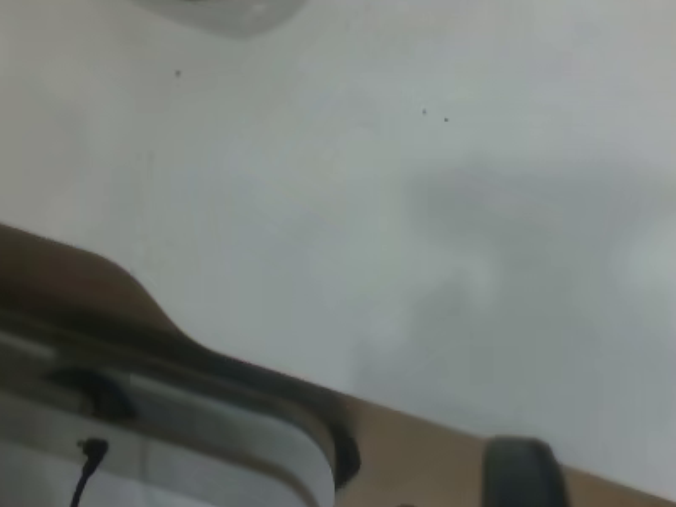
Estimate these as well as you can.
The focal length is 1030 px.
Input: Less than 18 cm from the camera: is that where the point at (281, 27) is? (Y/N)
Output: N
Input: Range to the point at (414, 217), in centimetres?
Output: 44.1 cm
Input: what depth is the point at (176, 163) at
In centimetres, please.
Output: 44.4 cm
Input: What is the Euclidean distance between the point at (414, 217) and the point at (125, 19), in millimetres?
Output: 149 mm
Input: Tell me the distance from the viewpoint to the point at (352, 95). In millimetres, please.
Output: 438 mm
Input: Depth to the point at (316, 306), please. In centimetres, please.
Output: 44.6 cm
